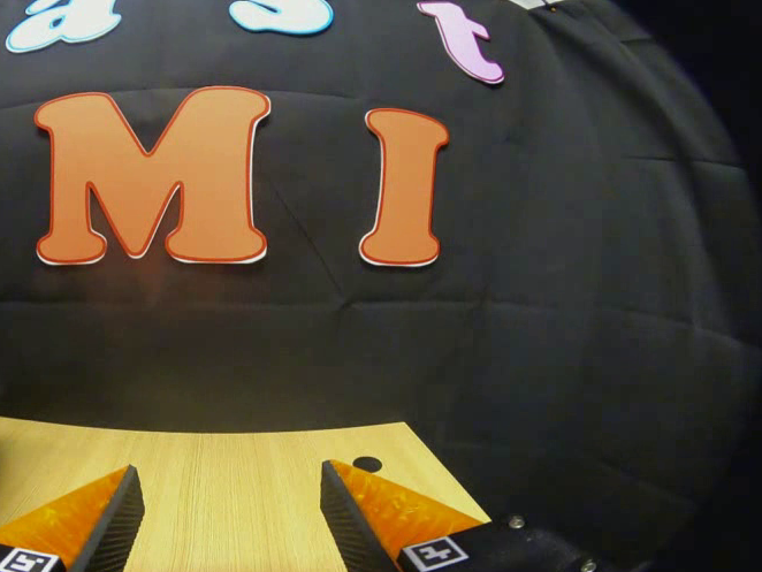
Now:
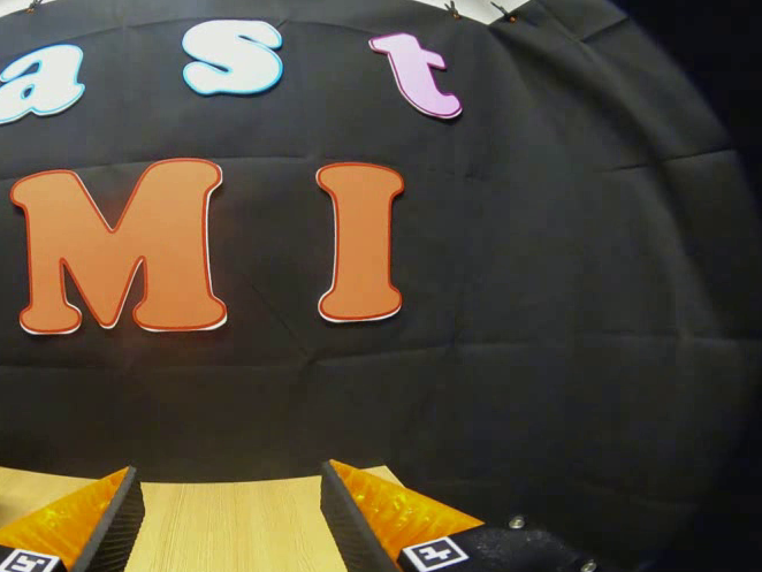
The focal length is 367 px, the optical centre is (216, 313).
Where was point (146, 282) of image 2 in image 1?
[182, 209]
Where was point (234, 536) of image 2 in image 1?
[259, 490]
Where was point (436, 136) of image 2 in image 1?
[480, 98]
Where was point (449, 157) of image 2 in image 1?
[491, 119]
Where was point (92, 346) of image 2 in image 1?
[116, 279]
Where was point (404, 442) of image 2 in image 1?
[428, 398]
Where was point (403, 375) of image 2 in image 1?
[434, 328]
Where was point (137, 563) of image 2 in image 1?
[156, 526]
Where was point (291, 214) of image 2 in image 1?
[338, 152]
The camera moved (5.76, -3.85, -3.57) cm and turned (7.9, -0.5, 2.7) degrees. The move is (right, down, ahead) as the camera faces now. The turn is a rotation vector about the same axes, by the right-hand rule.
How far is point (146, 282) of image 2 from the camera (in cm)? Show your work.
Match in image 1: (182, 209)
Lens distortion: too large to triangulate
Estimated depth ≈ 56.0 cm
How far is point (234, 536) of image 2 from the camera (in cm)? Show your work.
Match in image 1: (259, 490)
Lens distortion: too large to triangulate
Estimated depth ≈ 48.5 cm
